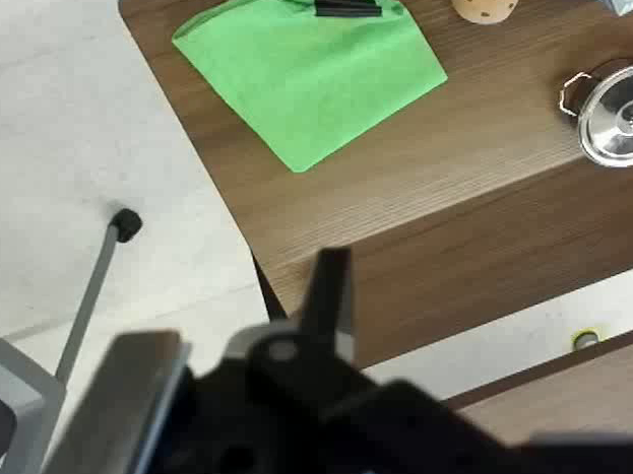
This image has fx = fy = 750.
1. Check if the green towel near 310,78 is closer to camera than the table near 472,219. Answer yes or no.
yes
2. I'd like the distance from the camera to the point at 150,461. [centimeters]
10
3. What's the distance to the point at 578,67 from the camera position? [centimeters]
59
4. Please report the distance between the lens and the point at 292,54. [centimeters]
57
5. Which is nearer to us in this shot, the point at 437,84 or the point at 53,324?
point at 437,84
